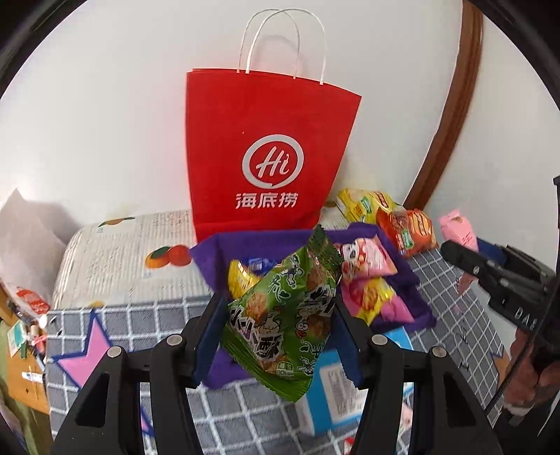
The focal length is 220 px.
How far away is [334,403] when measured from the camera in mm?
163

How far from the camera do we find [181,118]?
283mm

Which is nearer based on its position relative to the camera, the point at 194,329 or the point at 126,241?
the point at 194,329

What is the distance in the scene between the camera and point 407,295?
1.045ft

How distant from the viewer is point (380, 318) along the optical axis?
10.33 inches

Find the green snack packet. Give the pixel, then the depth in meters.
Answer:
(285, 314), 0.092 meters

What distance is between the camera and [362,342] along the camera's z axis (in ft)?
0.23

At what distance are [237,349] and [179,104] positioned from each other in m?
0.35

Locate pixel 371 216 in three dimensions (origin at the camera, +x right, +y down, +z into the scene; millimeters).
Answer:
(213, -59, 443)

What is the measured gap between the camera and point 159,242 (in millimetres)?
340

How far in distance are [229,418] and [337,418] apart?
11.8 cm

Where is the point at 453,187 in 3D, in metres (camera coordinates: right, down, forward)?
(0.569, -0.180, 0.496)

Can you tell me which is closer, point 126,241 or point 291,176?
point 291,176

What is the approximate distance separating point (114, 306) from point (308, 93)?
1.248ft

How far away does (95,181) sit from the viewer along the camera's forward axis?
285 mm

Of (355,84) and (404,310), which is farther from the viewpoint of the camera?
(355,84)

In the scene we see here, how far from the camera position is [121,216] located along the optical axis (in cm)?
35.8

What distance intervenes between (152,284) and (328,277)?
0.28 metres
